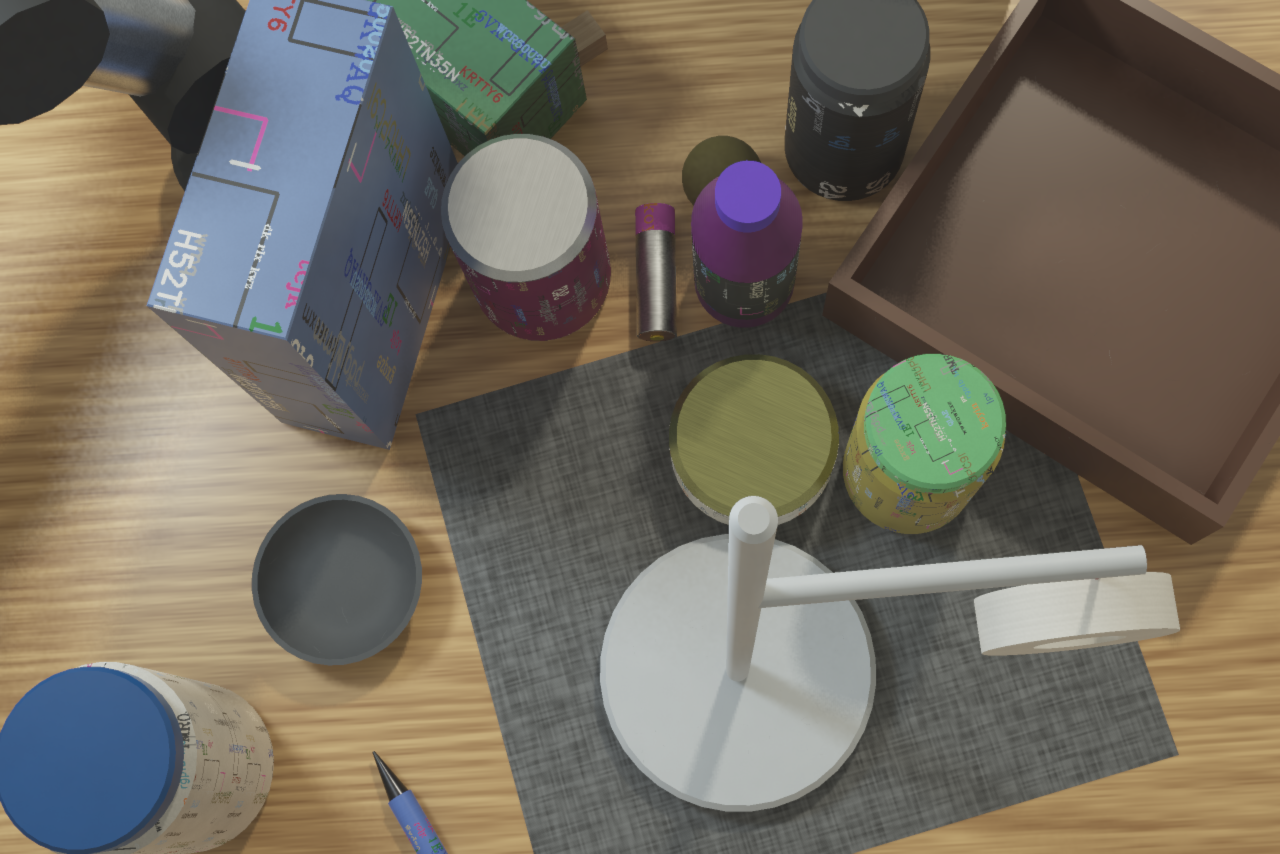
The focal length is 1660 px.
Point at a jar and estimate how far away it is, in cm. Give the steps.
Pixel: (923, 443)
Edges: (865, 396), (978, 488)
Span in pixels = √((978 − 865)² + (488 − 396)²) = 146 px
Physical span ≈ 6.7 cm
Depth = focal length × physical span / span in pixels = 1660 × 6.7 / 146 = 76.2 cm
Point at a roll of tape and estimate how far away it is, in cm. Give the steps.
Pixel: (1076, 614)
Edges: (977, 624), (1175, 604)
Span in pixels = √((1175 − 977)² + (624 − 604)²) = 199 px
Physical span ≈ 6.6 cm
Depth = focal length × physical span / span in pixels = 1660 × 6.6 / 199 = 55.1 cm
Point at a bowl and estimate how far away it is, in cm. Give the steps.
Pixel: (336, 579)
Edges: (337, 494), (337, 664)
Span in pixels = 664 − 494 = 170 px
Physical span ≈ 8.6 cm
Depth = focal length × physical span / span in pixels = 1660 × 8.6 / 170 = 84.0 cm
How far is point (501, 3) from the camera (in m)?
0.84
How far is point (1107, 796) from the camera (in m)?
0.81
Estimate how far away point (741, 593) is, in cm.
48.3
